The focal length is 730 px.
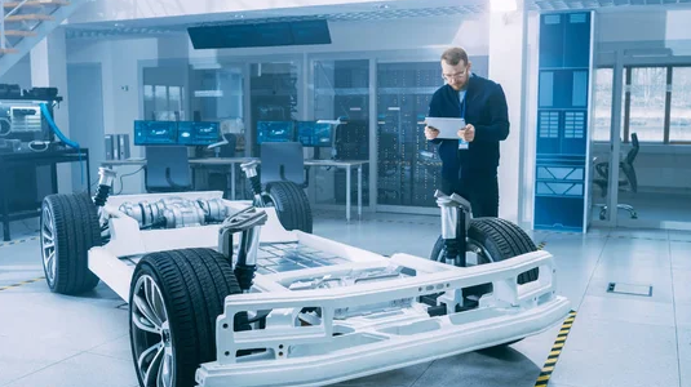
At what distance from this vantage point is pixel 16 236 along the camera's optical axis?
26.3ft

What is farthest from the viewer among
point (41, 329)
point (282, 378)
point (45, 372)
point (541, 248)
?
point (541, 248)

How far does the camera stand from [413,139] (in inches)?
397

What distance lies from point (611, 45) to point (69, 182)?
7.22 meters

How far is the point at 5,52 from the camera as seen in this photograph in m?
8.39

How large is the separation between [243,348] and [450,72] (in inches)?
83.9

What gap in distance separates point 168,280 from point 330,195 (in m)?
7.84

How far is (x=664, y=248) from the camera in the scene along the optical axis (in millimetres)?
7316

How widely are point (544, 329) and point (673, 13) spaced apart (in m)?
6.31

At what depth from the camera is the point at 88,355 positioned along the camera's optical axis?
3976mm

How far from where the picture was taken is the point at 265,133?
994 cm

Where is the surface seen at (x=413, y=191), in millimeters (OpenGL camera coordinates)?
(953, 27, -10198)

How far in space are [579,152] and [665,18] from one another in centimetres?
186

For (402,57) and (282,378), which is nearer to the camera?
(282,378)

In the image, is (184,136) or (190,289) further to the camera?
(184,136)

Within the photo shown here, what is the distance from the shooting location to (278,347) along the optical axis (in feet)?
8.83

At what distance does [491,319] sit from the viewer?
3.16 m

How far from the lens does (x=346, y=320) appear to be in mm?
3269

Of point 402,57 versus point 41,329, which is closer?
point 41,329

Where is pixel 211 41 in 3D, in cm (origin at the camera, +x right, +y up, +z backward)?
(-191, 216, -1048)

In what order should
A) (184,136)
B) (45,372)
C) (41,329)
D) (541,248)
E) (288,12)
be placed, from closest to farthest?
1. (45,372)
2. (41,329)
3. (541,248)
4. (288,12)
5. (184,136)

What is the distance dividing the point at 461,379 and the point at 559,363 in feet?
2.00

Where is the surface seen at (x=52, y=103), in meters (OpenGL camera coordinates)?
(-3.61, 1.11, -9.07)
